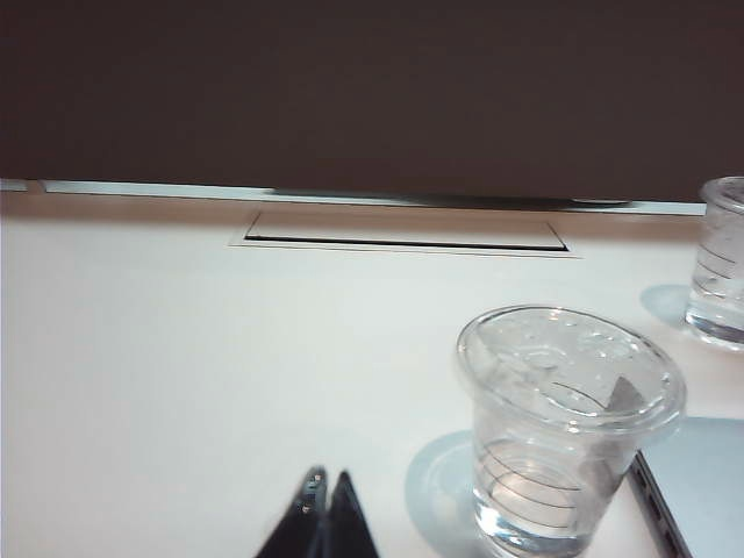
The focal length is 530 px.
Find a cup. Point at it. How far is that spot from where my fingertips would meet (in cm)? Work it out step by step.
Where the fingertips would meet: pixel (330, 491), depth ≈ 9.5 cm
Cup: pixel (714, 314), depth ≈ 44.9 cm
Forward = object depth - fingertip depth = 44.9 - 9.5 = 35.4 cm
Right of the fingertips ≈ 29.0 cm
Down from the fingertips ≈ -0.9 cm
Total distance = √(forward² + right² + down²) = √(35.4² + 29.0² + (-0.9)²) = 45.8 cm
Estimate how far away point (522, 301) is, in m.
0.522
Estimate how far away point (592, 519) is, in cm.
25.7
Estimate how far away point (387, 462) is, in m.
0.329
